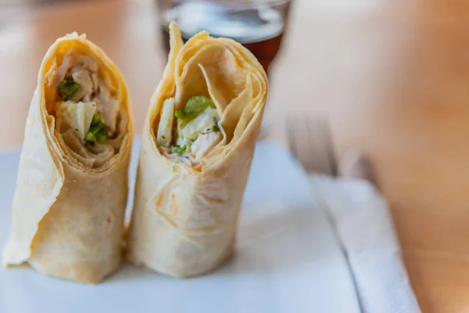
Question: Report the longest visible dimension of the rolled flatbread at column 195, row 154. Answer in centimetres.
Answer: 11.8 cm

Question: how wide the metal fork is in centimetres?
Answer: 2.9 cm

Question: Can the hand, opened 10 cm, get around the rolled flatbread at column 195, row 154? Write 1 for yes and 0 for no.
Answer: 1

